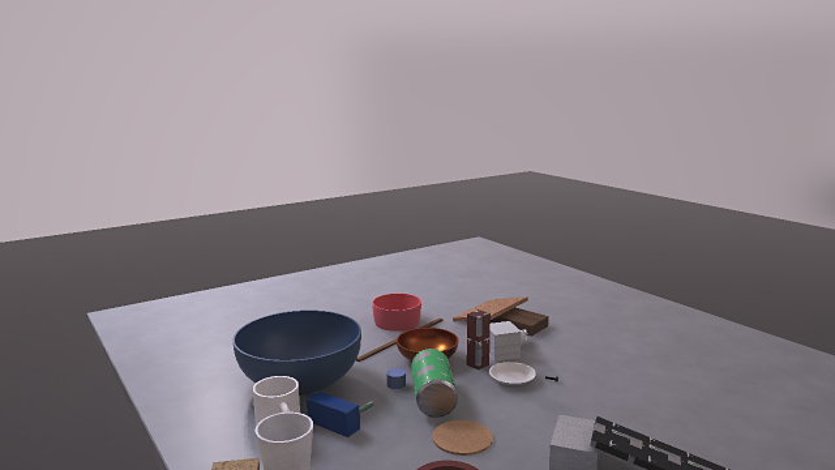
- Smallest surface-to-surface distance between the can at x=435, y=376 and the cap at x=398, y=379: 11 mm
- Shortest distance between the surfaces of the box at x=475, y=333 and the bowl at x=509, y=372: 25 mm
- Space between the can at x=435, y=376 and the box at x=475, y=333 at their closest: 72 mm
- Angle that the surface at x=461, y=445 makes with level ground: 1 degree
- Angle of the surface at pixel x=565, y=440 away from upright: 89 degrees
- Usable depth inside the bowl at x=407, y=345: 37 mm
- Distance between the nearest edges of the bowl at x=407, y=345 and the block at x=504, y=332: 58 mm
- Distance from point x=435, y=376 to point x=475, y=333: 176 mm
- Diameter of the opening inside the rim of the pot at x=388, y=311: 100 mm
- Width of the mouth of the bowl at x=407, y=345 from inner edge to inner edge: 110 mm
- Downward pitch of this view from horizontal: 15 degrees
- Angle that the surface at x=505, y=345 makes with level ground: 90 degrees
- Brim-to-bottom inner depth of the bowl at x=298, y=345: 91 mm
